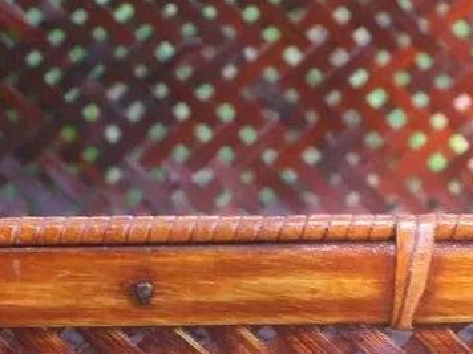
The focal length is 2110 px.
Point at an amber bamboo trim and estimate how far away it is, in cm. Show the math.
Location: (412, 267)
Edge pixels: (401, 328), (420, 218)
Apparent span = sqrt((420 - 401)^2 + (328 - 218)^2) = 112 px
Physical span: about 2.0 cm
Distance = focal length * physical span / apparent span = 2110 * 2.0 / 112 = 37.7 cm
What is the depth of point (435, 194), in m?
0.58
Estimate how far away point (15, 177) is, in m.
0.58
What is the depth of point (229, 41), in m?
0.57
